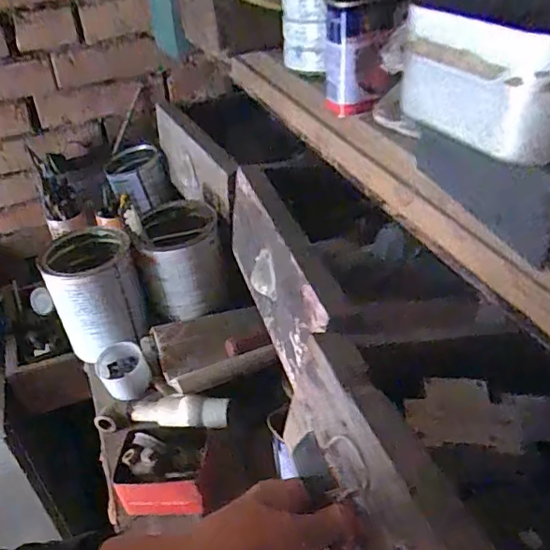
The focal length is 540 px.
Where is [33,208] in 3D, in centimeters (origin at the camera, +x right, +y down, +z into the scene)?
(-46.1, -12.1, 102.1)

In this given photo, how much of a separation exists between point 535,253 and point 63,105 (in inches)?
36.36

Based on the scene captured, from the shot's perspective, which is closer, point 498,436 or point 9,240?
point 498,436

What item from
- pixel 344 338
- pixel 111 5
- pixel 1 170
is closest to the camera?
pixel 344 338

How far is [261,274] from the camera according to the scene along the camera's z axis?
0.610m

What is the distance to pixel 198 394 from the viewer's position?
64.7 cm

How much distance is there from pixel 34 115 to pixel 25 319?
362 mm

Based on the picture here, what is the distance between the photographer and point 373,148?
1.786 ft

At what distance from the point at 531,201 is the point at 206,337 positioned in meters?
0.472

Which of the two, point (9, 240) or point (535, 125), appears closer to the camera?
point (535, 125)

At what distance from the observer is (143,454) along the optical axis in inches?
21.33

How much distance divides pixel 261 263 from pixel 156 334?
19.0 centimetres

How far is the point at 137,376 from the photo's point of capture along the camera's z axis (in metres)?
0.698

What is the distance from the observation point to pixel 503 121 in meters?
0.318

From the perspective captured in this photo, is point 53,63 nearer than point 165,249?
No

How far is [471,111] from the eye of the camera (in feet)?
1.098

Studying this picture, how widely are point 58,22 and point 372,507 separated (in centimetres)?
90.1

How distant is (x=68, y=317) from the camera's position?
2.362 ft

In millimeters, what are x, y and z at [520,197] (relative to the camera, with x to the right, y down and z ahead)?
(135, -39, 336)

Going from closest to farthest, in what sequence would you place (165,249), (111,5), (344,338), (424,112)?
(424,112), (344,338), (165,249), (111,5)

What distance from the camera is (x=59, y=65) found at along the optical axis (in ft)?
3.186

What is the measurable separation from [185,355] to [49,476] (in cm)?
47.0

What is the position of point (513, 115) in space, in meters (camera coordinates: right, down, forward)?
(0.118, -0.075, 0.311)
